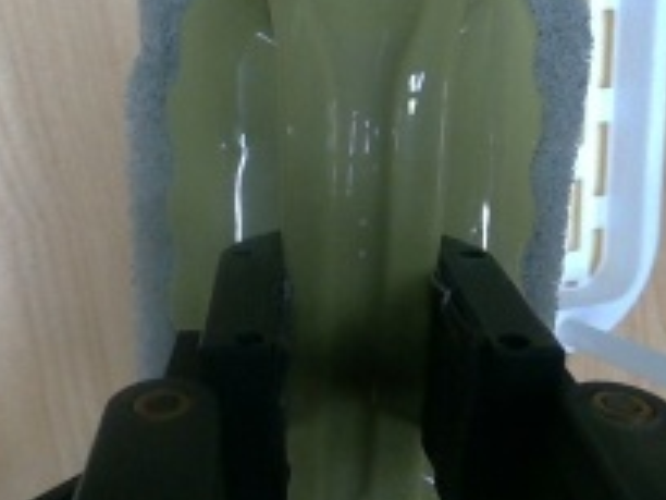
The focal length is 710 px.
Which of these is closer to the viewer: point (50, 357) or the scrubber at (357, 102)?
The scrubber at (357, 102), it seems.
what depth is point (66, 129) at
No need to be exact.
Its depth is about 172 millimetres.
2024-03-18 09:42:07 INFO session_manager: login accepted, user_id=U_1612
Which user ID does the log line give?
The user ID in the log line is U_1612.
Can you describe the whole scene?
Two dark gripper fingers reach in from the bottom of the view, over a glossy olive-green object with fuzzy grey material along its sides. Part of a white plastic item with slots is visible on the right. Light wood-look material shows behind them.
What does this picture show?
It shows two black gripper fingers on either side of a shiny olive-green item with grey, rough-textured edges.
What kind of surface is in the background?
A light wood-grain surface
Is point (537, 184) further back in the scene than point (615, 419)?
yes
